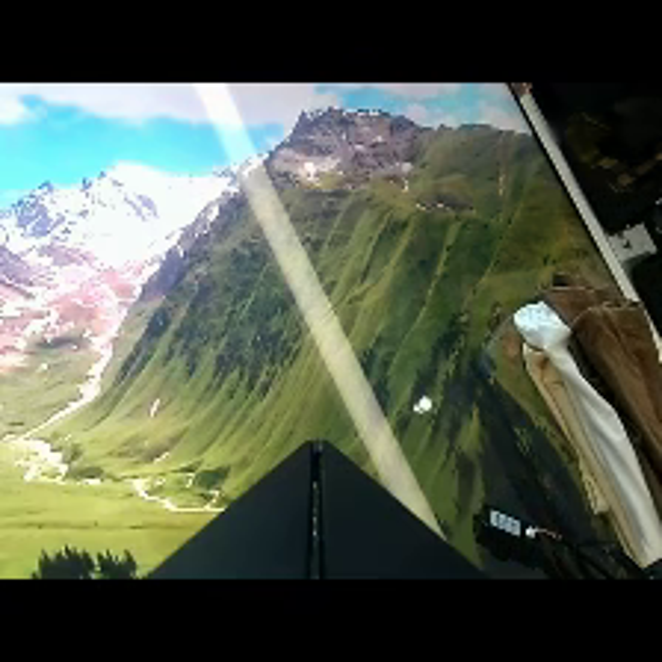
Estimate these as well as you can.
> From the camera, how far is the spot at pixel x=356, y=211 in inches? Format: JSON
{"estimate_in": 30.9}
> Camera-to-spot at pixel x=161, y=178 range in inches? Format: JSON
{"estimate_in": 26.1}
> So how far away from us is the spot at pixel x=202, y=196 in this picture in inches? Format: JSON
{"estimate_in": 26.9}
